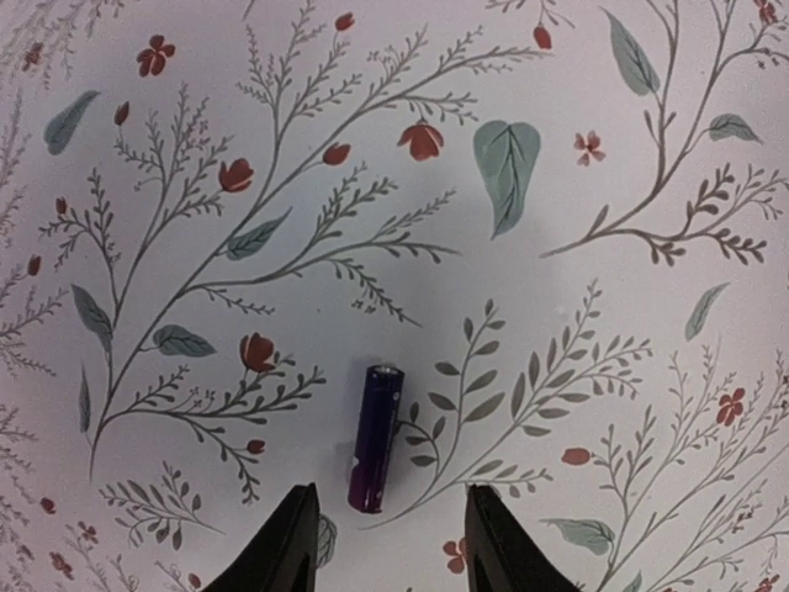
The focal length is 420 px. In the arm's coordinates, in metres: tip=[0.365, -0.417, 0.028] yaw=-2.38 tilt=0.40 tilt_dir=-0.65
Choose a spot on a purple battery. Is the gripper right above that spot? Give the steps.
Purple battery: at (376, 437)
Where the gripper would land: (398, 463)
Offset right in the picture ≈ -0.006 m
Offset up in the picture ≈ 0.013 m
Picture right, in the arm's axes = (cos(yaw), sin(yaw)) = (cos(-2.38), sin(-2.38)) = (-0.724, -0.690)
Picture up, in the arm's axes = (-sin(yaw), cos(yaw)) = (0.690, -0.724)
Move = offset right × picture right + offset up × picture up = -0.006 × (-0.724, -0.690) + 0.013 × (0.690, -0.724) = (0.013, -0.005) m
Goal = tip + move = (0.365, -0.417) + (0.013, -0.005) = (0.378, -0.422) m
Length of the move = √(0.013² + (-0.005)²) = 0.014 m
Lined up (within 0.02 m)? 0.014 < 0.02, so yes
